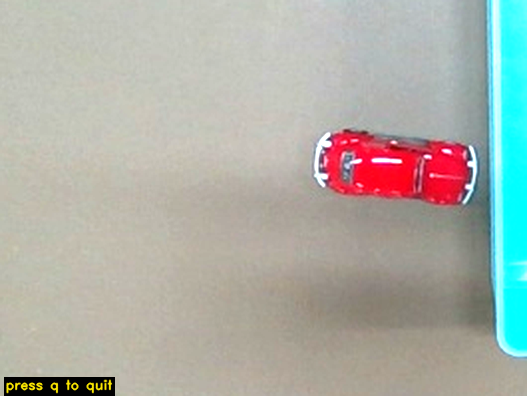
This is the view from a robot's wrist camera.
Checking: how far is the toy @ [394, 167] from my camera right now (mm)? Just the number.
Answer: 524
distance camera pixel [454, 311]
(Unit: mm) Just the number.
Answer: 581
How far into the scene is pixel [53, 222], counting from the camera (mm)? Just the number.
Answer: 618
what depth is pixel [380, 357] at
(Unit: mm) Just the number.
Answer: 598
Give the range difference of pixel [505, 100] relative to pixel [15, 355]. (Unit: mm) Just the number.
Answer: -103
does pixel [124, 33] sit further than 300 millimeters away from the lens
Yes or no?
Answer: Yes
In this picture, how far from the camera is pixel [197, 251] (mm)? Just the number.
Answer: 605
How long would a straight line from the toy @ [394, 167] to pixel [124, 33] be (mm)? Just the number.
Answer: 222
